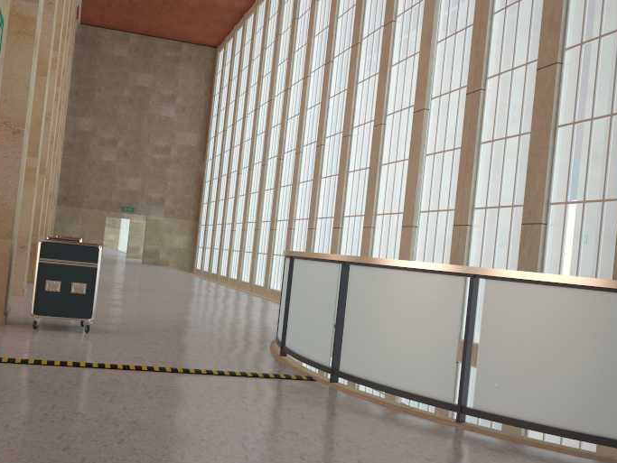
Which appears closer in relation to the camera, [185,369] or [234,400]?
[234,400]

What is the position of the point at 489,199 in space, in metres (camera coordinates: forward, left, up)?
(19.77, -4.46, 0.80)

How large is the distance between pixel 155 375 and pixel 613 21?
11.5 metres

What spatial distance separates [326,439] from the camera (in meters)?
7.45

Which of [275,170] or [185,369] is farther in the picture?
[275,170]

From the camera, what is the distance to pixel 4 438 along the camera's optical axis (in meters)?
6.32

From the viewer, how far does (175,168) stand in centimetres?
6172

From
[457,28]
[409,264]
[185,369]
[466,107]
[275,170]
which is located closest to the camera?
[409,264]

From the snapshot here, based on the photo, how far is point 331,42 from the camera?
3351 cm

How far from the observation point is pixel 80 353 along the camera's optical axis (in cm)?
1132

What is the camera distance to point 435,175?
22799 millimetres

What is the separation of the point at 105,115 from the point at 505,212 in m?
46.6

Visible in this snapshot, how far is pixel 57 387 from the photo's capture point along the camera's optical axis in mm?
8621

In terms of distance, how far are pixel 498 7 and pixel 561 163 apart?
548 cm

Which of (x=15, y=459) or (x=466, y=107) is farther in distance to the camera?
(x=466, y=107)

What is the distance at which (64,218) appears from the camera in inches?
2336

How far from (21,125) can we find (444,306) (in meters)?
8.44

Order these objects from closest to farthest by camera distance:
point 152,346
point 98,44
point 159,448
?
point 159,448, point 152,346, point 98,44

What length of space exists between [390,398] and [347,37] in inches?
598

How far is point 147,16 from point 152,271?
19.5m

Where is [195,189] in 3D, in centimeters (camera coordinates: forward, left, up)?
(6217, 878, 330)

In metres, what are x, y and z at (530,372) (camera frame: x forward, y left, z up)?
(8.39, -2.34, -1.48)

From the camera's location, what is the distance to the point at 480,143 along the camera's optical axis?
20447 mm
